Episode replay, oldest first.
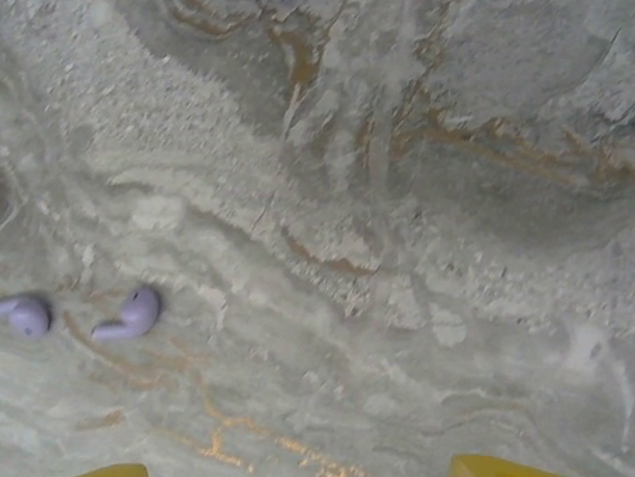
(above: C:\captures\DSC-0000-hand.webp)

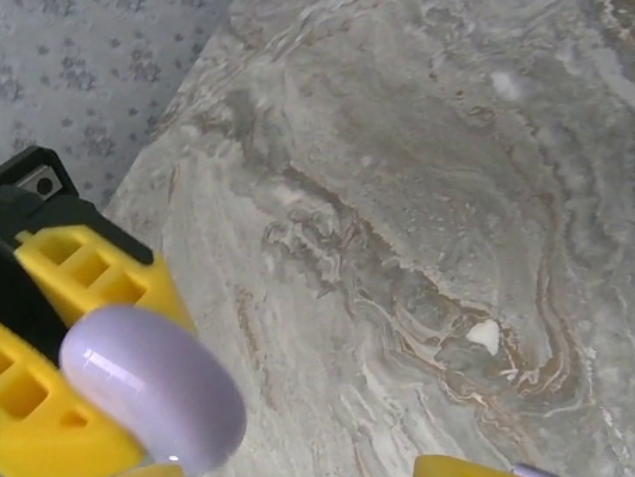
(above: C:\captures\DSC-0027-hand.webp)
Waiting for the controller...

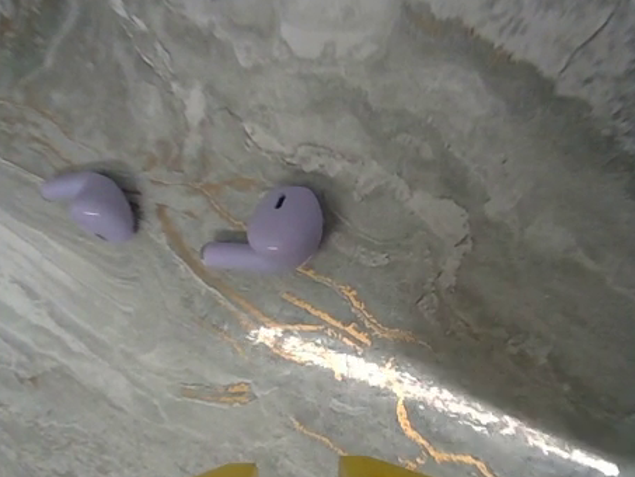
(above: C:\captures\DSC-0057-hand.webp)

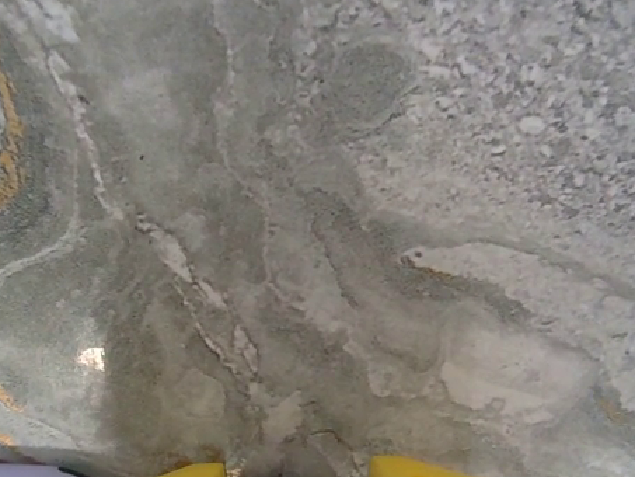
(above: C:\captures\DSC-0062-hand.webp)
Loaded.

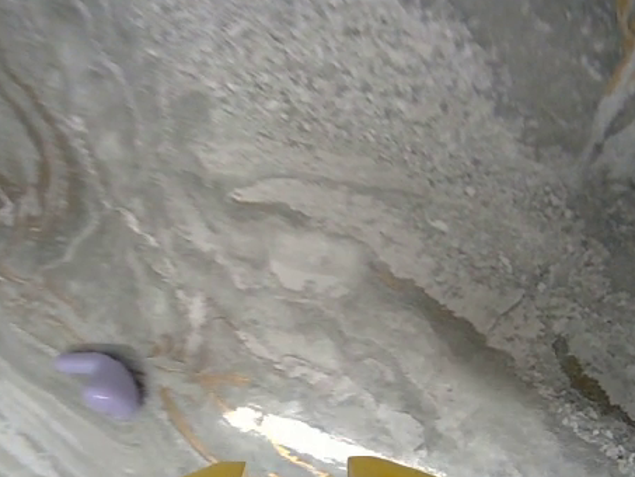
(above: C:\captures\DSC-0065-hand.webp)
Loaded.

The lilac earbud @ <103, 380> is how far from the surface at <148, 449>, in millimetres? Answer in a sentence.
A straight line from the surface at <148, 449> to the lilac earbud @ <103, 380> would be 26 millimeters long.
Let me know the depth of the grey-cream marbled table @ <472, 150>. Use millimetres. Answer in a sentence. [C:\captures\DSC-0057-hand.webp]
Relative to the camera, the grey-cream marbled table @ <472, 150> sits at a depth of 101 millimeters.
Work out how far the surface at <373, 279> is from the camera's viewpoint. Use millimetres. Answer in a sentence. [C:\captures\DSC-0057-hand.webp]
Along the camera's viewing axis, the surface at <373, 279> is 114 millimeters out.
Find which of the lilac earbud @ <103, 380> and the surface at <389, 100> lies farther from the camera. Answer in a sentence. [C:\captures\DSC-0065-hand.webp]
Of the lilac earbud @ <103, 380> and the surface at <389, 100>, the one sitting further away is the lilac earbud @ <103, 380>.
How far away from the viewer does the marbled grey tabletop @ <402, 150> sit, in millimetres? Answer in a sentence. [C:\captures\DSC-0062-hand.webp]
The distance from the camera to the marbled grey tabletop @ <402, 150> is 77 millimeters.
